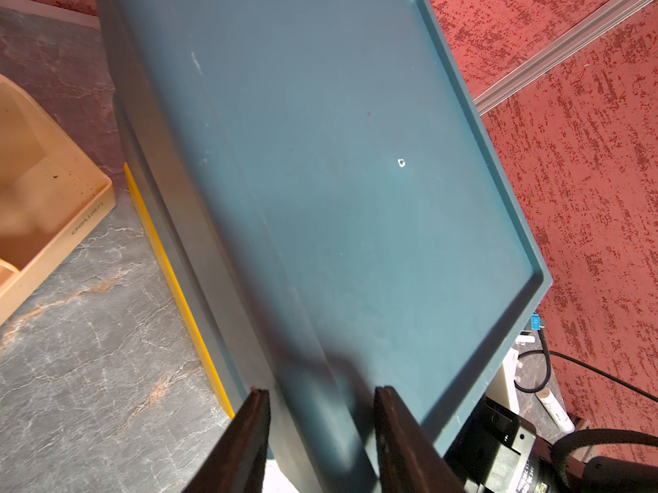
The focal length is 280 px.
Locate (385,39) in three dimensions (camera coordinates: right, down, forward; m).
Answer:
(0.031, -0.108, 0.153)

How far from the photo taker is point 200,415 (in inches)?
10.06

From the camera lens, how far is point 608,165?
55.6cm

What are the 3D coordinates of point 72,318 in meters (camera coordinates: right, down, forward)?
(-0.212, 0.056, 0.223)

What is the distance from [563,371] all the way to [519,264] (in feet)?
2.297

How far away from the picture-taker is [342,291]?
101 mm

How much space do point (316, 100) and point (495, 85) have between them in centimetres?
74.9

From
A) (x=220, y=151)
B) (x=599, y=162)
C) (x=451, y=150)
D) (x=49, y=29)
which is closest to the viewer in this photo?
(x=220, y=151)

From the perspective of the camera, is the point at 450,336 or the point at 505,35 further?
the point at 505,35

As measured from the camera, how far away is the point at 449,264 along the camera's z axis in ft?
0.456

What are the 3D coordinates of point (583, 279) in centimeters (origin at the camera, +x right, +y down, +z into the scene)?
(54.6, 6.8, 61.1)

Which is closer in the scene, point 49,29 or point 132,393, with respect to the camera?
point 132,393

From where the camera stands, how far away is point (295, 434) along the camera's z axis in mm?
85

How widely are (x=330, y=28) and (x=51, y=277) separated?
27.4 centimetres

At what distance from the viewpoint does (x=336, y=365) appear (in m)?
0.092

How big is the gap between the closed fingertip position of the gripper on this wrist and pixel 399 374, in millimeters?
31

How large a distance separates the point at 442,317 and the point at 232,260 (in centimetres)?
9.6

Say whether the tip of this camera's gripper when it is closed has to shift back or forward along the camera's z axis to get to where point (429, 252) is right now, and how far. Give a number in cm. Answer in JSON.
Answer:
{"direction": "forward", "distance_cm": 3.7}

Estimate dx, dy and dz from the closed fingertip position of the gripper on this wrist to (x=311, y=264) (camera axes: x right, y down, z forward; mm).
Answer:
(-4, -44, 1)

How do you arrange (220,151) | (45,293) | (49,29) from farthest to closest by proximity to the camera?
(49,29)
(45,293)
(220,151)

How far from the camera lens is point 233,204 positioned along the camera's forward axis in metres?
0.083

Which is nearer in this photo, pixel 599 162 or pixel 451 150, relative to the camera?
pixel 451 150

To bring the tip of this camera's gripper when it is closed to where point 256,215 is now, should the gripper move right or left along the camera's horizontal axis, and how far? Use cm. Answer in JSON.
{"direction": "left", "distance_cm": 2.0}

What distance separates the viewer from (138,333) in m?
0.244

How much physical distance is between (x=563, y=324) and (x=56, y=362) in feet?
2.867

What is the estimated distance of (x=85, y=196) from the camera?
0.782 ft

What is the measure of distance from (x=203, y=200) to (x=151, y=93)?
38 mm
